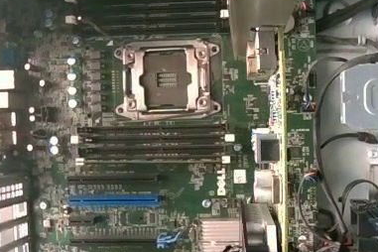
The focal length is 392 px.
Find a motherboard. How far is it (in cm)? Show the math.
Pixel: (168, 154)
Endpoints: (30, 154), (312, 152)
Apparent size = √((312 − 30)² + (154 − 152)²) = 282 px
Real size ≈ 27.9 cm
Depth = focal length × real size ÷ apparent size = 392 × 27.9 ÷ 282 = 38.8 cm
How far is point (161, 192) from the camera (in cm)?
38.3
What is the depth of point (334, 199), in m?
0.382
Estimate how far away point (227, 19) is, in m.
0.367
